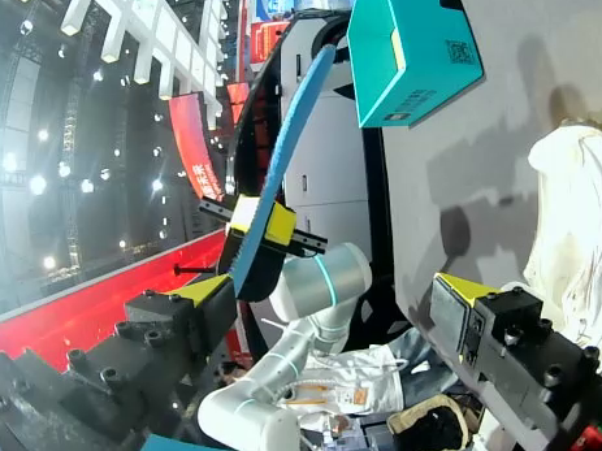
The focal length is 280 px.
Q: What depth would a depth sensor at the camera report for the point at 177,5? Tell me briefly.
A: That's 16.6 feet.
Q: What depth would a depth sensor at the camera report for the point at 343,222? Tell me briefly.
A: That's 8.9 feet.
Q: What depth would a depth sensor at the camera report for the point at 519,261? Tell me briefly.
A: That's 1.0 feet.
Q: What depth would a depth sensor at the camera report for the point at 368,316? Tell me briefly.
A: That's 8.8 feet.
Q: What depth would a depth sensor at the camera report for the point at 379,283? Tell me briefly.
A: That's 8.9 feet.
Q: What depth would a depth sensor at the camera report for the point at 531,82? Tell me briefly.
A: That's 0.7 feet.
